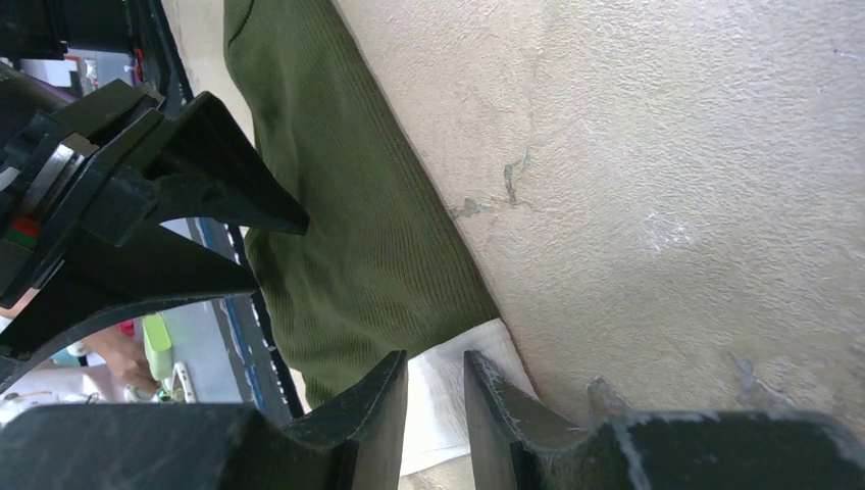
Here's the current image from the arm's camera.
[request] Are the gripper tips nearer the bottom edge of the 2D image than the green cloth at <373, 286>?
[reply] Yes.
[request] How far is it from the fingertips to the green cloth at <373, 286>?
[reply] I'd put it at 4.9 cm.
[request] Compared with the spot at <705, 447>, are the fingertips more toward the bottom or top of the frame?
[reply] The fingertips are closer to the top edge than the spot at <705, 447>.
